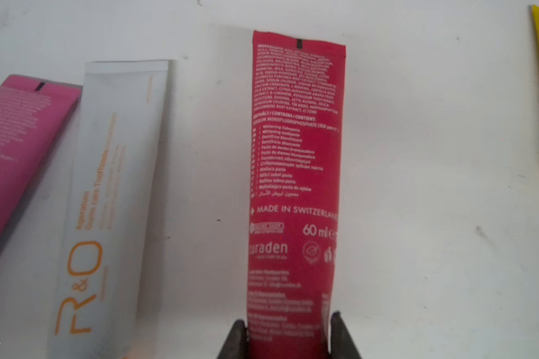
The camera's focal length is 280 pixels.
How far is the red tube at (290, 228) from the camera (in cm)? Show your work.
True size ≈ 3.0 cm
Edge pixels: (248, 228), (337, 230)
Size in pixels = √((337 - 248)² + (230 - 228)²) = 89 px
Depth = focal length × true size / size in pixels = 280 × 3.0 / 89 = 9.4 cm
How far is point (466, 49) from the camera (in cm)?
21.5
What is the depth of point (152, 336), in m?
0.145
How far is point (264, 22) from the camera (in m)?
0.200
